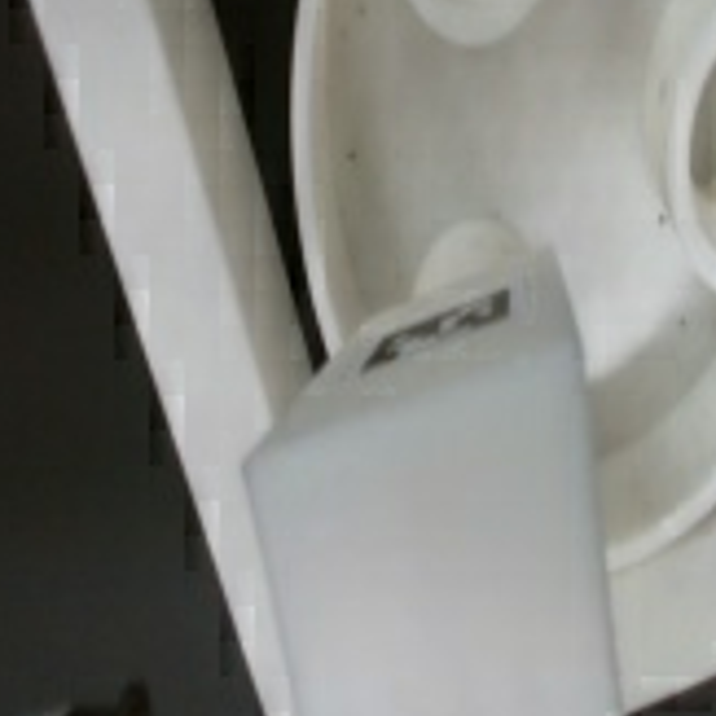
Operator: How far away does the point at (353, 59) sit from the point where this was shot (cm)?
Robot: 14.4
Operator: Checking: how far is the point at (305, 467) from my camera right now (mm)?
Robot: 72
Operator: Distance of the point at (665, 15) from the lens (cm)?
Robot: 13.5
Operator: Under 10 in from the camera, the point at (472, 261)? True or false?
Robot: True
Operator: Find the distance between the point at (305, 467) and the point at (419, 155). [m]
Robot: 0.083
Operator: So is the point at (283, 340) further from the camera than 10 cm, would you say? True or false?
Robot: True
